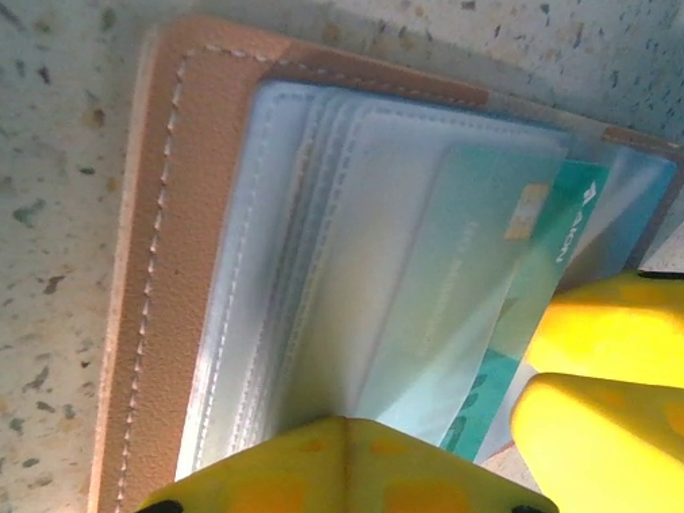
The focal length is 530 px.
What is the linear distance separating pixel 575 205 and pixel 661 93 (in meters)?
0.056

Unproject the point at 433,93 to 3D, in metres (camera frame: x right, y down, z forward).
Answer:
(0.014, -0.025, 0.080)

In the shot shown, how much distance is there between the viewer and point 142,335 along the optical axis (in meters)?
0.069

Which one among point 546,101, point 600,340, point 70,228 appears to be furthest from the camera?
point 600,340

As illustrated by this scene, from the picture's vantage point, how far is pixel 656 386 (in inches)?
3.84

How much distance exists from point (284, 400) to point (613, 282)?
101 mm

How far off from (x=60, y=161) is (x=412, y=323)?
0.198ft

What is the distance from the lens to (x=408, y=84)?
0.076m

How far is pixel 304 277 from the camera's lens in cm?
7.4

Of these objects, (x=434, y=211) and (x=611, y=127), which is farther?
(x=611, y=127)

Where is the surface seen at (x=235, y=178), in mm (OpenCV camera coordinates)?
(-13, -10, 65)

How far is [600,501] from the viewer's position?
3.58 inches

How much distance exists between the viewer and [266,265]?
0.071 metres

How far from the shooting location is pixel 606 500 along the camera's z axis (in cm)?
9.0

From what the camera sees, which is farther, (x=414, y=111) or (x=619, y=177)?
(x=619, y=177)

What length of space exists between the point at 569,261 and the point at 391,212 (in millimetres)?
72

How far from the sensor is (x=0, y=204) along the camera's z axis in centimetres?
5.6

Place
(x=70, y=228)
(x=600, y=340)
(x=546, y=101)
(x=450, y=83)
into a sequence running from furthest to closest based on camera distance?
(x=600, y=340) > (x=546, y=101) > (x=450, y=83) > (x=70, y=228)

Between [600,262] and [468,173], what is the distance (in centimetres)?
8.2

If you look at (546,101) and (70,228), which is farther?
(546,101)

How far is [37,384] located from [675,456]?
0.307 feet

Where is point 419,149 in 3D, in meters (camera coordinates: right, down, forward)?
(0.011, -0.015, 0.076)

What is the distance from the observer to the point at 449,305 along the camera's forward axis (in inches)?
3.82
